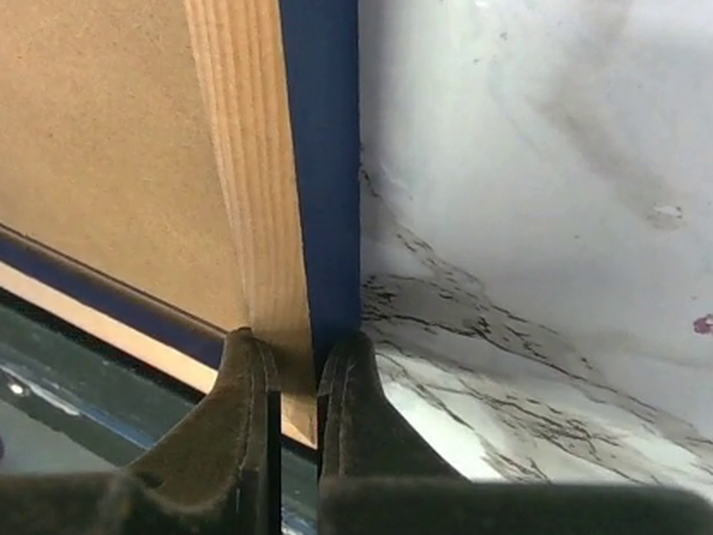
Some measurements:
Question: Of the two, the surface at (285, 306) and the surface at (153, 194), which is closest to the camera?
Answer: Between the surface at (285, 306) and the surface at (153, 194), the lens is nearest to the surface at (285, 306).

Question: What is the distance between the camera and the surface at (463, 40) (cm)? Round it.
Answer: The range from the camera to the surface at (463, 40) is 9 centimetres.

Question: What distance separates the surface at (153, 194) from the surface at (285, 306) (cm)? Round it.
Answer: The straight-line distance between the surface at (153, 194) and the surface at (285, 306) is 5 centimetres.

Question: Nearer to camera: the surface at (120, 283), or the surface at (492, 472)?
Answer: Looking at the surface at (120, 283) and the surface at (492, 472), the camera sits closer to the surface at (492, 472).

Question: For this image, determine the depth of the surface at (619, 417). Report lengths in cm. Round it.
Answer: In camera coordinates, the surface at (619, 417) has a depth of 13 centimetres.

Question: Find the depth of the surface at (280, 288). Report lengths in cm. Round it.
Answer: From the lens, the surface at (280, 288) is about 12 centimetres away.

Question: What distance separates the surface at (463, 40) from the surface at (280, 288) (cm)? Round it.
Answer: Straight-line distance, the surface at (463, 40) to the surface at (280, 288): 5 centimetres.

Question: Please determine how far apart the surface at (492, 472) and the surface at (619, 417) are. Report lengths in cm. Round it.
Answer: A string stretched from the surface at (492, 472) to the surface at (619, 417) would measure 5 centimetres.

